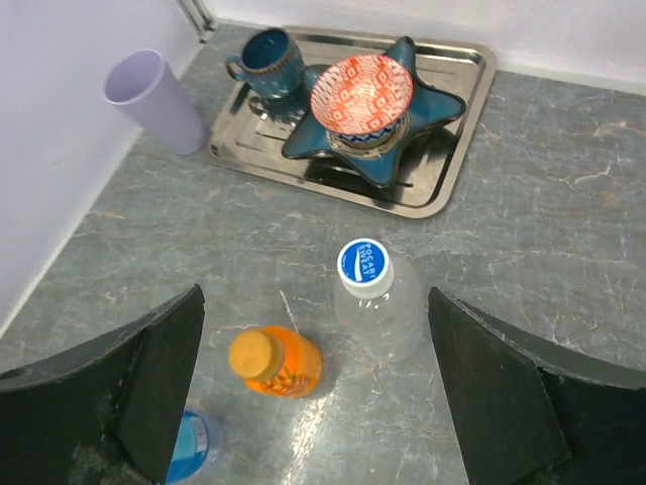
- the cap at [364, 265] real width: 29 millimetres.
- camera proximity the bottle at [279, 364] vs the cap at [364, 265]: The cap.
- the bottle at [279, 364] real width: 59 millimetres.
